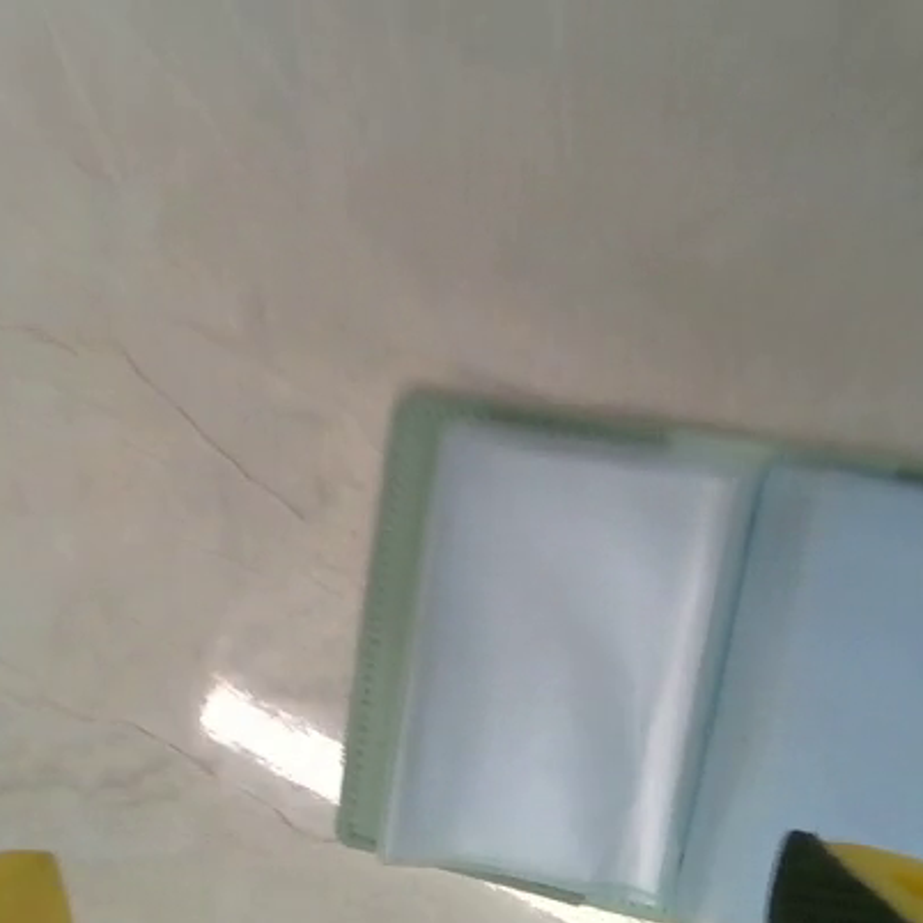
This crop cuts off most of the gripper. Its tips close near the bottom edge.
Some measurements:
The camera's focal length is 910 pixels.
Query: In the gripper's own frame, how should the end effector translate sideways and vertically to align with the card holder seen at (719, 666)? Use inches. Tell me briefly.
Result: Go 2.5 inches right and 1.3 inches down.
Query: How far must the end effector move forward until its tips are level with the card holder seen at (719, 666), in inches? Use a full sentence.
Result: The forward offset of the card holder seen at (719, 666) from the gripper's fingertips along the gripper's axis is 3.6 inches.
